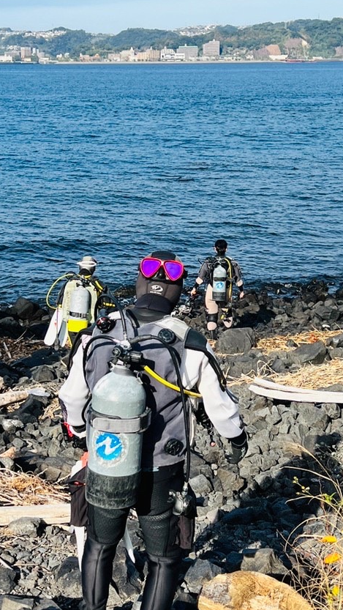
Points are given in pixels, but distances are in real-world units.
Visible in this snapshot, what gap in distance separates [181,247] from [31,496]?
1998 centimetres

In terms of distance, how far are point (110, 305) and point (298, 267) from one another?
1719 cm

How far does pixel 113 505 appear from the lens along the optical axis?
480 cm

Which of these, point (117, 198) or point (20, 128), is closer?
point (117, 198)

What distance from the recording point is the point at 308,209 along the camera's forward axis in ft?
111

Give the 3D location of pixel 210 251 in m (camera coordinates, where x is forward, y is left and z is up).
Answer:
(26.74, -1.23, 1.69)

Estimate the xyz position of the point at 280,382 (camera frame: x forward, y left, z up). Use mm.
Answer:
(11458, -1486, -1058)

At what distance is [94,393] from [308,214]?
95.8ft

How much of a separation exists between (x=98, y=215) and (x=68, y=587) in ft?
89.0

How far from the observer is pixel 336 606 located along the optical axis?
16.2ft

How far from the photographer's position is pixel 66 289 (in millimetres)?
11124

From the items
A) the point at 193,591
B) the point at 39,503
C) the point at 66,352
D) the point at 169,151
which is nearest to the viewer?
the point at 193,591

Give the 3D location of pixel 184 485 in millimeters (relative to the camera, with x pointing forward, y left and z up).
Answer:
(5141, -81, -1102)

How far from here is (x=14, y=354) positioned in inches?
632

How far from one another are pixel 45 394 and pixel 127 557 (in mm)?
5518

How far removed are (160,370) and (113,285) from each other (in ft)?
59.1

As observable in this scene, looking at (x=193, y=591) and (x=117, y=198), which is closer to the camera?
(x=193, y=591)

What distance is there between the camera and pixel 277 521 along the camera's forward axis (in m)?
7.49

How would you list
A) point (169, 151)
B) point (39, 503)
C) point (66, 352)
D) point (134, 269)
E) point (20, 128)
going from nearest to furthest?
point (39, 503) → point (66, 352) → point (134, 269) → point (169, 151) → point (20, 128)

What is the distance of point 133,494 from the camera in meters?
4.83

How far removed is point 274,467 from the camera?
8692mm

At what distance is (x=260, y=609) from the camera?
17.7 ft

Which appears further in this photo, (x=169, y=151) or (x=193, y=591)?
(x=169, y=151)
